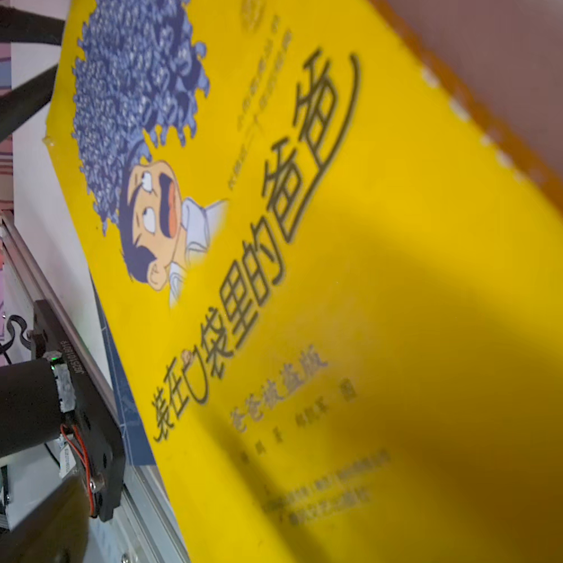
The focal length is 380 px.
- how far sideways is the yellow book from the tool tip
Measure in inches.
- Right: 1.2 inches
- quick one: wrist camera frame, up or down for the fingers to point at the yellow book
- Up
